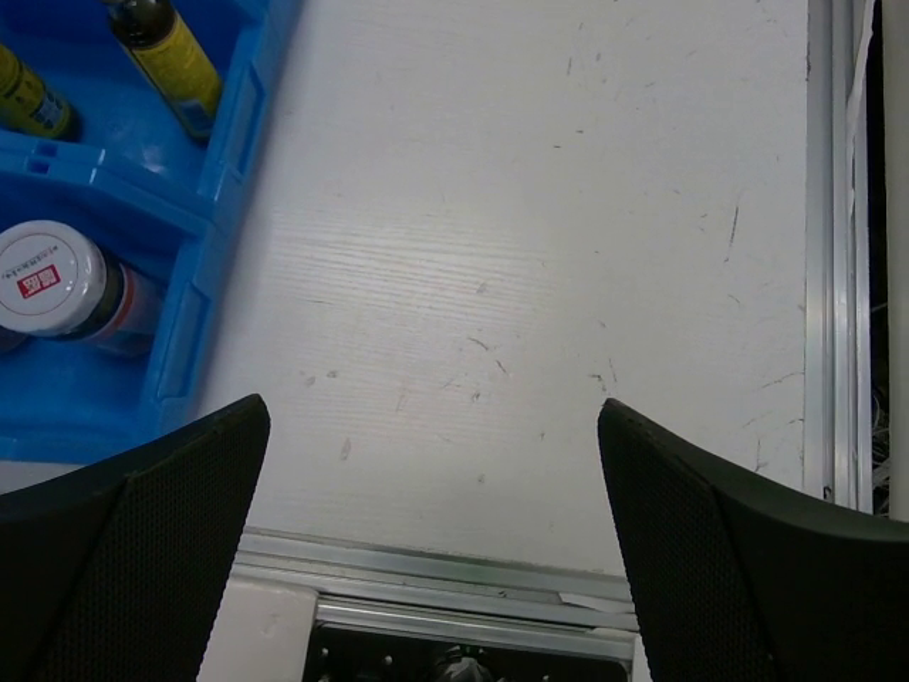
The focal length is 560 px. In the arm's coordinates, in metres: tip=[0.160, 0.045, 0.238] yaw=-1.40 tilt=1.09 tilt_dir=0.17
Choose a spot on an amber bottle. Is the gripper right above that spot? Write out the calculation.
Amber bottle: at (172, 41)
Where the gripper would land: (442, 443)
Offset right in the picture ≈ -0.155 m
Offset up in the picture ≈ 0.219 m
Picture right, in the arm's axes = (cos(yaw), sin(yaw)) = (cos(-1.40), sin(-1.40)) = (0.170, -0.985)
Picture up, in the arm's axes = (-sin(yaw), cos(yaw)) = (0.985, 0.170)
Move = offset right × picture right + offset up × picture up = -0.155 × (0.170, -0.985) + 0.219 × (0.985, 0.170) = (0.189, 0.190) m
New position = tip + move = (0.160, 0.045) + (0.189, 0.190) = (0.349, 0.235) m
Distance to move = √(0.189² + 0.190²) = 0.268 m
Lined up (within 0.02 m)? 0.268 ≥ 0.02, so no
